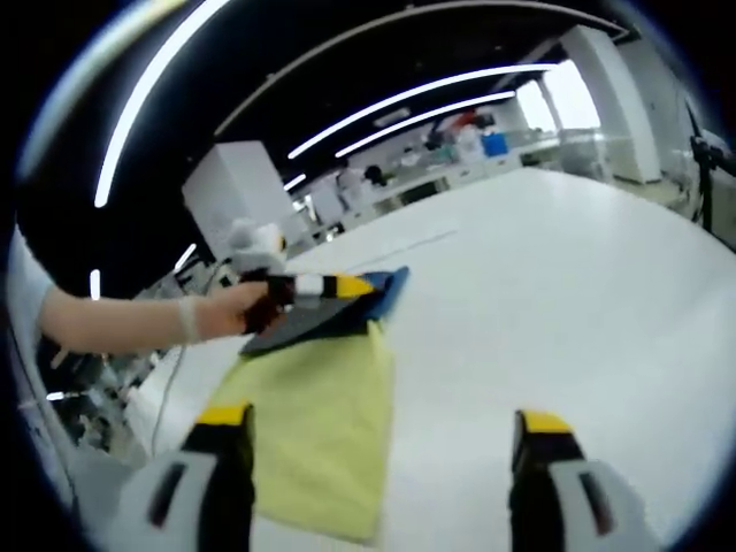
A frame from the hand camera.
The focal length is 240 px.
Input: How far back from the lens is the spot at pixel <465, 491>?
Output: 4.1 in
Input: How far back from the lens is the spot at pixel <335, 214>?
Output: 99.6 in
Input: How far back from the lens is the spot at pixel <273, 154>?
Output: 157.2 in
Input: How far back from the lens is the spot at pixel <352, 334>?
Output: 12.5 in
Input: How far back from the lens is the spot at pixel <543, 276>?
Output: 9.2 in
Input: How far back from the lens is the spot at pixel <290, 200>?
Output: 128.6 in
